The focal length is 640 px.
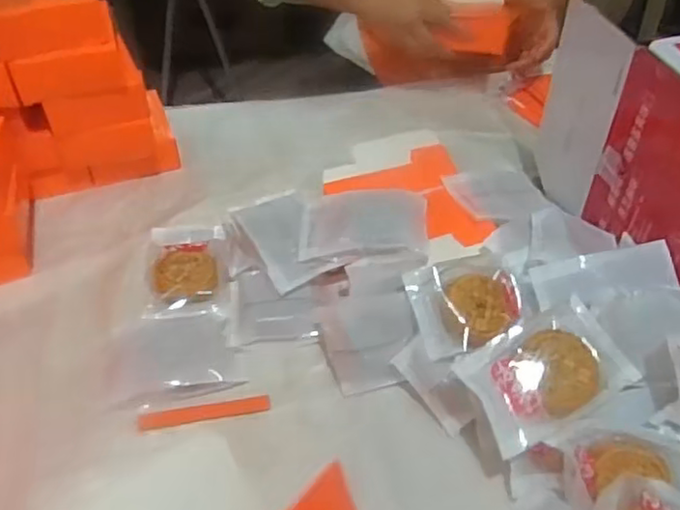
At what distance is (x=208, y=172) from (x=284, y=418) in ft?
1.339

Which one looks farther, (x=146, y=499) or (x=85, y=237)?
(x=85, y=237)

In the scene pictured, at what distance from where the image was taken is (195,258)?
2.332 feet

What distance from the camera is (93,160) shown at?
79.4 centimetres

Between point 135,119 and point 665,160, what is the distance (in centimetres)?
59.2

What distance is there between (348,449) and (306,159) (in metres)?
0.452

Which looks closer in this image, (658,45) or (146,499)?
(146,499)

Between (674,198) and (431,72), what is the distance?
22.82 inches

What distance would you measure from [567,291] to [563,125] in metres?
0.247

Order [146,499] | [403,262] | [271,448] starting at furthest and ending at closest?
[403,262], [271,448], [146,499]

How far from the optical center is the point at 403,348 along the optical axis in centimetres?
60.7

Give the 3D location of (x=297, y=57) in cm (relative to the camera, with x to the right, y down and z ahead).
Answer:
(-14.9, -68.6, 219.7)

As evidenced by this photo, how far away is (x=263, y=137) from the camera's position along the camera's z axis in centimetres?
93.3

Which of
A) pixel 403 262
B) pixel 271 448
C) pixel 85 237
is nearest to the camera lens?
pixel 271 448

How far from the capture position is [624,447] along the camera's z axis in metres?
0.523

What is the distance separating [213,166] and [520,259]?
0.448 metres

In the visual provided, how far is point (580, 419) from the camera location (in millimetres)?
532

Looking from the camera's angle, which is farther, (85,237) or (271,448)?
(85,237)

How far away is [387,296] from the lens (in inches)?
24.34

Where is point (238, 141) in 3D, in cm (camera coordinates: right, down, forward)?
(-14.8, -16.5, 92.5)

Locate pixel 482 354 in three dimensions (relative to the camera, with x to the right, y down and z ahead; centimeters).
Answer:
(12.2, 8.6, 55.0)

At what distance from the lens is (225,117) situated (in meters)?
0.974

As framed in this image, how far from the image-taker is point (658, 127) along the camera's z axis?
578 mm
